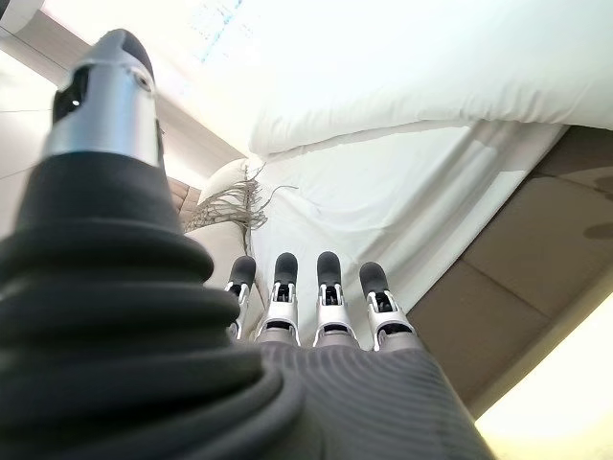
### Using depth, how far is the surface at column 522, row 204 from the surface at column 606, row 231 in cm? Round it.
12 cm

### how about the surface at column 577, row 417, is it farther than 30 cm from the camera
Yes

### I'd like the distance from the camera to the surface at column 383, row 250. Report lengths in cm. Round it.
60 cm

### 90 cm — is the surface at column 509, row 290 closer than that to the camera?
Yes

